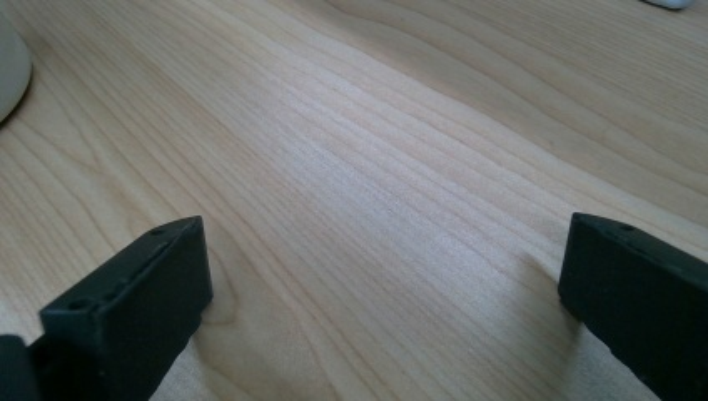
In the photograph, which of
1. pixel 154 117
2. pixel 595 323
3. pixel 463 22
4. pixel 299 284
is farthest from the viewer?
pixel 463 22

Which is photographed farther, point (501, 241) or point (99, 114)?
point (99, 114)

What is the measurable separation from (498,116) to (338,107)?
54mm

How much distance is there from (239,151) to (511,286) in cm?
8.9

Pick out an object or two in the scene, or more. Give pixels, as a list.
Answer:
- lidded cup [12, 76]

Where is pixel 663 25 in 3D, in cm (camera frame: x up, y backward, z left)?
(6.8, -14.2, -12.2)

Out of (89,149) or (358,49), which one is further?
(358,49)

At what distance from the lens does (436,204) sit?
4.18 inches

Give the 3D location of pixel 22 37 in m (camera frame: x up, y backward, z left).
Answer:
(0.062, -0.139, 0.127)

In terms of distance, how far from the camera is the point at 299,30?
0.141m

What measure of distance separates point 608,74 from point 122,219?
0.169 m

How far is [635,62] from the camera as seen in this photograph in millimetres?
133

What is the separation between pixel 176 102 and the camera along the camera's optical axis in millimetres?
124

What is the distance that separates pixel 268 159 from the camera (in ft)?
0.372

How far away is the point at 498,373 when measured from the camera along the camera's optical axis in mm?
86

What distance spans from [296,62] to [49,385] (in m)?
0.115

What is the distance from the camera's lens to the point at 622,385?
84mm

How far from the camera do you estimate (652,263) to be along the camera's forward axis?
6.0cm
